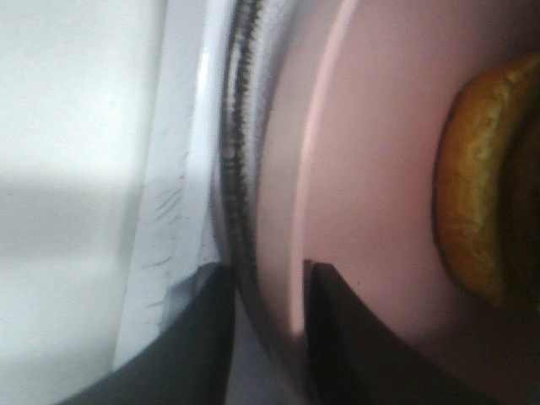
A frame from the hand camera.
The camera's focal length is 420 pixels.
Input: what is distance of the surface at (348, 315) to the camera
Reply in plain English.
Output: Maybe 8.8 cm.
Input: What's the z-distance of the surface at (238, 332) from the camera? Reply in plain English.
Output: Estimated at 12.8 cm.
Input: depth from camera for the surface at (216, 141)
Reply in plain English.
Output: The camera is 11.5 cm from the surface at (216, 141).
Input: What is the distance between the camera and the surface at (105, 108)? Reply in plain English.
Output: It's 15.0 cm away.
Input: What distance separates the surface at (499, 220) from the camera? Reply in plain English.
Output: Approximately 14.9 cm.
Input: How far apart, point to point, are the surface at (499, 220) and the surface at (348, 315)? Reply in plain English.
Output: Estimated: 9.0 cm.
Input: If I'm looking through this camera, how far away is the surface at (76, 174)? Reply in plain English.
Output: The camera is 14.7 cm from the surface at (76, 174).
